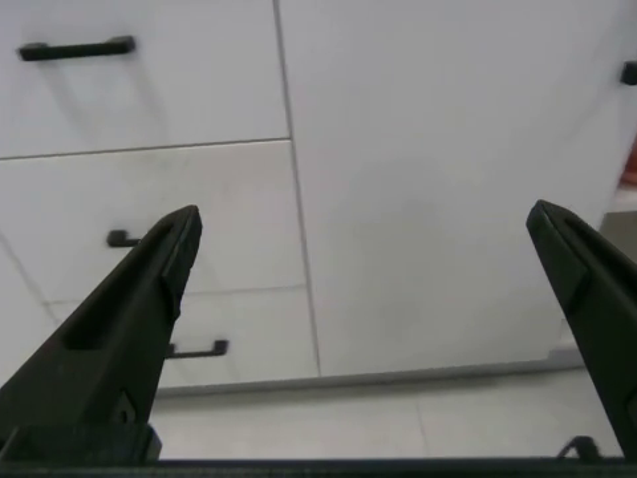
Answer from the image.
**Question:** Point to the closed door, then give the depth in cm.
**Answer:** (445,186), 51.6 cm

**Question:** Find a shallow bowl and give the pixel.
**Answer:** can't see any shallow bowl

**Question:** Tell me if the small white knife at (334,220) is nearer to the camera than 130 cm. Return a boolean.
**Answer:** no small white knife in view

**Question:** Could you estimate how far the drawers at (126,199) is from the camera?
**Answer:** 53.0 cm

